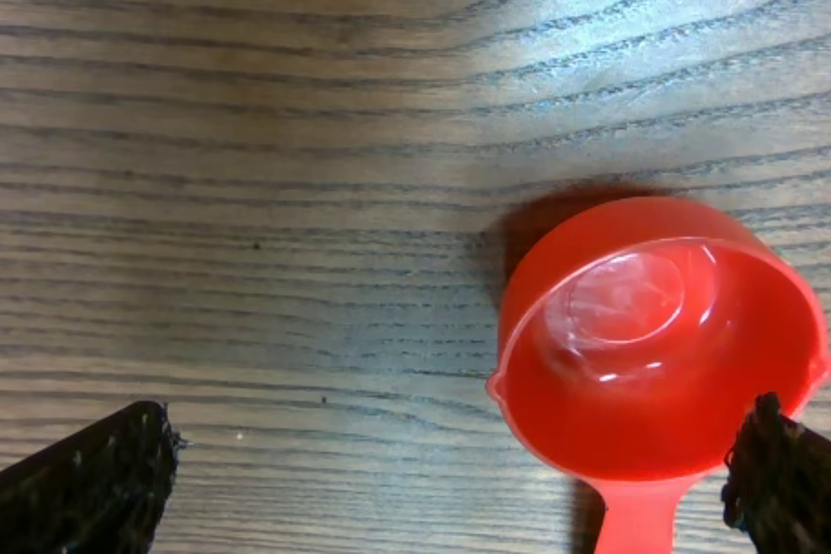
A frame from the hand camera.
### fingers to the red scoop at (662, 325) how far
Reply in plain English.
Measured from the fingertips, the red scoop at (662, 325) is 3 inches away.

